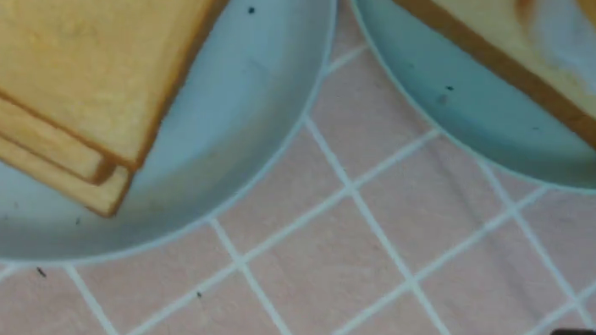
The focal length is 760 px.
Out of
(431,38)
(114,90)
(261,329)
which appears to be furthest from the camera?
(431,38)

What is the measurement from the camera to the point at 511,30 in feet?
0.90

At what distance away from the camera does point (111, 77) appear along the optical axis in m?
0.23

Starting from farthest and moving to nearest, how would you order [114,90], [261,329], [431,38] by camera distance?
[431,38] → [261,329] → [114,90]

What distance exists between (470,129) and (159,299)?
0.423 feet

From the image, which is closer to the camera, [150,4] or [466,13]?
[150,4]

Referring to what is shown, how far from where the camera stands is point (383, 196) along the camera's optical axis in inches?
10.99

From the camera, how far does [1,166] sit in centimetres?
25.9

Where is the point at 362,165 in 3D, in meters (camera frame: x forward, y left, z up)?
(0.279, -0.024, 0.001)

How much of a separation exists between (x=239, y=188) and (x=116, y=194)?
1.57 inches

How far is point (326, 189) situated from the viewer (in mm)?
276

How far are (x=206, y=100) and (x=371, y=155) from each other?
63 millimetres

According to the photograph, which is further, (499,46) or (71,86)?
(499,46)

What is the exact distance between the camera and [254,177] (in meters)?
0.26

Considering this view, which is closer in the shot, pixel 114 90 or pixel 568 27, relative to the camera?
pixel 114 90

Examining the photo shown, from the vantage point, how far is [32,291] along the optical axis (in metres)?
0.26

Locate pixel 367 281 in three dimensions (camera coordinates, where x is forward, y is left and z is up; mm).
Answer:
(274, -25, -41)

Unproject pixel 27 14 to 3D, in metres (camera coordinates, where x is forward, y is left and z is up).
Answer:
(0.233, 0.081, 0.046)

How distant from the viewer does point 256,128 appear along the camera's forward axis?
26.8cm

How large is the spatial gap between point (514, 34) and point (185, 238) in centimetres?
13.7

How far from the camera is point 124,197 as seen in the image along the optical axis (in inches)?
10.17

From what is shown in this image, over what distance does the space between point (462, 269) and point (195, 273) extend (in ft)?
0.32

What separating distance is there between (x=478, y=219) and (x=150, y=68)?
5.25 inches
